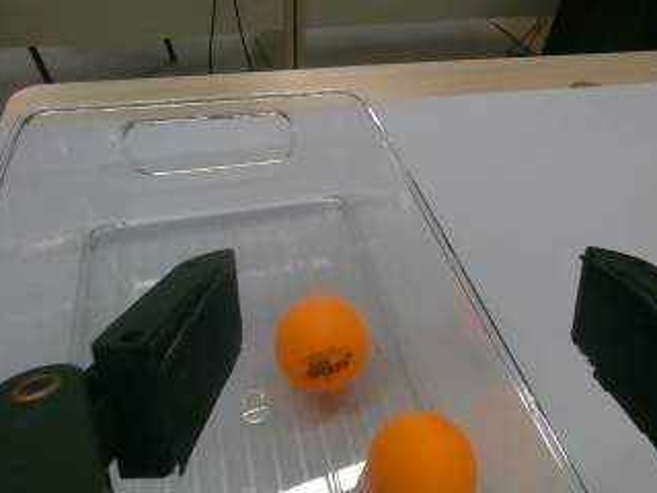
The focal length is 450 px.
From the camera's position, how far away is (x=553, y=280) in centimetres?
25.6

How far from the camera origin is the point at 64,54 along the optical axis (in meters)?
1.564

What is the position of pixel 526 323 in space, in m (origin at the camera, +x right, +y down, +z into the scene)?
(0.108, 0.042, 0.235)

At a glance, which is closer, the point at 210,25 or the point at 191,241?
the point at 191,241

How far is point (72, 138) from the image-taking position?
227mm

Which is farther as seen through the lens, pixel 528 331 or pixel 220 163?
pixel 220 163

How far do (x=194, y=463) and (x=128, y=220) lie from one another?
14.7 centimetres

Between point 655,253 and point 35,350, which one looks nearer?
point 35,350

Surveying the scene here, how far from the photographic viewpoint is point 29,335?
0.221 metres

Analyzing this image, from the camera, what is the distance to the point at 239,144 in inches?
12.70

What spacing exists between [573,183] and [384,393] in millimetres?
223

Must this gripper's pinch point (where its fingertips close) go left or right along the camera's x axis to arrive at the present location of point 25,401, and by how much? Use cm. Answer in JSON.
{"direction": "left", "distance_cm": 5.7}

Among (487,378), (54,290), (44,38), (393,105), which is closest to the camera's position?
(487,378)

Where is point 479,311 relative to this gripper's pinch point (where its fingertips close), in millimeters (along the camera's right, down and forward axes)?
(33, 14, 36)

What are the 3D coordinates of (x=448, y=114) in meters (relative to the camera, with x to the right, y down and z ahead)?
(0.101, -0.111, 0.367)

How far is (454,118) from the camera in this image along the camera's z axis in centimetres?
36.3

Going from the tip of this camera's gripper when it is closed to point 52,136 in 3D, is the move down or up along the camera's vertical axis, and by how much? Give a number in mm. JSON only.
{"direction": "up", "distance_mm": 60}

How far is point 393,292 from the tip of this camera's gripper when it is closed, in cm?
13.5

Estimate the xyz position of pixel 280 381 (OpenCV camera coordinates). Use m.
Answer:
(-0.022, 0.063, 0.210)

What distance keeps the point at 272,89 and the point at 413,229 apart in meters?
0.220

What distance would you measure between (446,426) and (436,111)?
0.914ft

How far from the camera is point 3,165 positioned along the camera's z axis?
17.9 centimetres

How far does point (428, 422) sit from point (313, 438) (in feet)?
0.191

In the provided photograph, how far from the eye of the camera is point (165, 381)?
2.70 inches

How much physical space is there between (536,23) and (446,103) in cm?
160.7

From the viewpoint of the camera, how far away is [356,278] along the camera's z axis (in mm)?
251

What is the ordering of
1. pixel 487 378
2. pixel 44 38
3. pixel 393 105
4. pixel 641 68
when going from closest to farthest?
1. pixel 487 378
2. pixel 393 105
3. pixel 641 68
4. pixel 44 38
